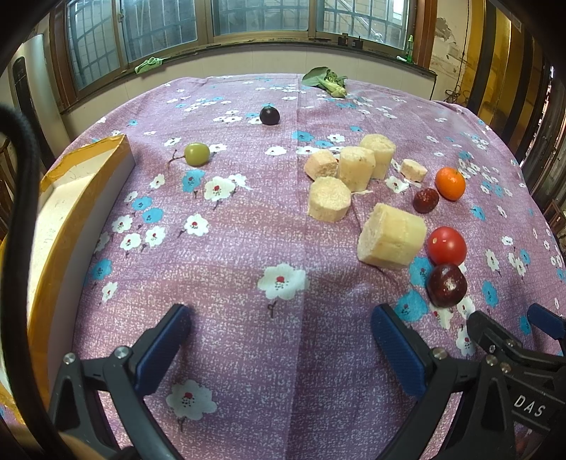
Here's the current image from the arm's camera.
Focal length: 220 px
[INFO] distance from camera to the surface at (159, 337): 0.08 m.
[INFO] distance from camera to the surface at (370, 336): 0.10 m.
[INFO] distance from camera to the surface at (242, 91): 0.37 m.
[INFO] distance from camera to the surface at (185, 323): 0.10 m.
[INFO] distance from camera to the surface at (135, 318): 0.11 m.
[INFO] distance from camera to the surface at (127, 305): 0.11 m.
